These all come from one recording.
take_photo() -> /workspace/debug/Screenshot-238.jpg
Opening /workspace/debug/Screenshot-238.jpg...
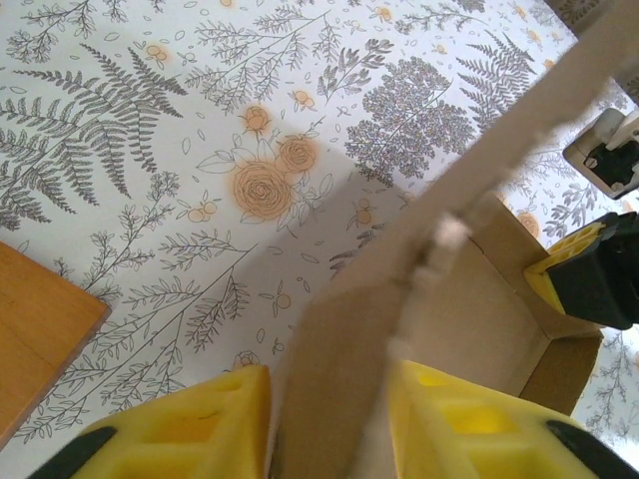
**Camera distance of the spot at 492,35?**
42.7 cm

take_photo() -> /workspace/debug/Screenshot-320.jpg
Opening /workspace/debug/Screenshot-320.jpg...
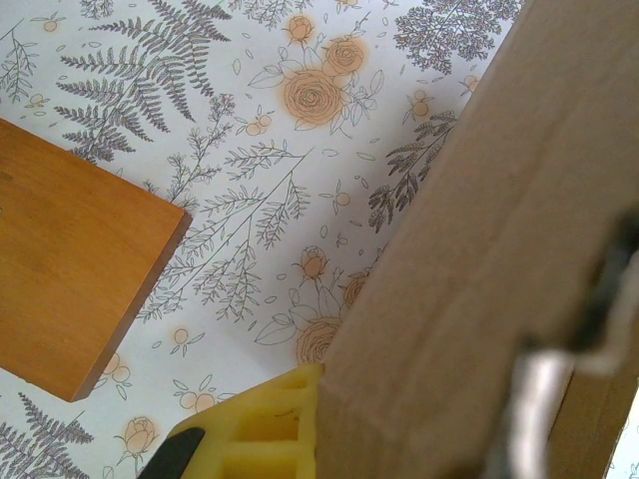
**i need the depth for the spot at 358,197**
26.0 cm

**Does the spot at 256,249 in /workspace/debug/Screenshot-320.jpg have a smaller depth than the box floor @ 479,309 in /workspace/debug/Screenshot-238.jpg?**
yes

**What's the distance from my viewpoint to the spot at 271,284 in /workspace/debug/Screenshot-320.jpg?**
24.4 cm

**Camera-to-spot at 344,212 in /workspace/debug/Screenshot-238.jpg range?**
28.7 cm

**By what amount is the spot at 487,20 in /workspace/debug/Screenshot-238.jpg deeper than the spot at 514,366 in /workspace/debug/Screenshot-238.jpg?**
14.3 cm

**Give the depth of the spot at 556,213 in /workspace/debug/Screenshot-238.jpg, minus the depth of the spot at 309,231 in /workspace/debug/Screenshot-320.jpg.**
12.1 cm

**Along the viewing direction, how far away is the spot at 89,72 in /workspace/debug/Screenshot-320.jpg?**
26.4 cm

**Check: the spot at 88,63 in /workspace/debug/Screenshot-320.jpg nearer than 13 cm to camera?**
no

